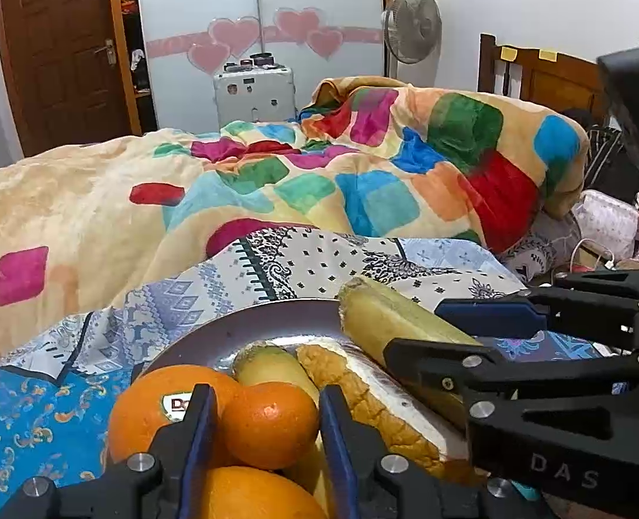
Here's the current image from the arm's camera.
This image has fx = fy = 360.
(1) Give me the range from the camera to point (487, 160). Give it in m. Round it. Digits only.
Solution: 0.56
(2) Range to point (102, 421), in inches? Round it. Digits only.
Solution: 6
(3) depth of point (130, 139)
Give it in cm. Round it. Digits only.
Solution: 77
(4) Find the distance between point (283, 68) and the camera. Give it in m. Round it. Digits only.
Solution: 1.50
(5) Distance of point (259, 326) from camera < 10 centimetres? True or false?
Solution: False.
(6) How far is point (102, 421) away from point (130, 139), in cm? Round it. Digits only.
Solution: 80
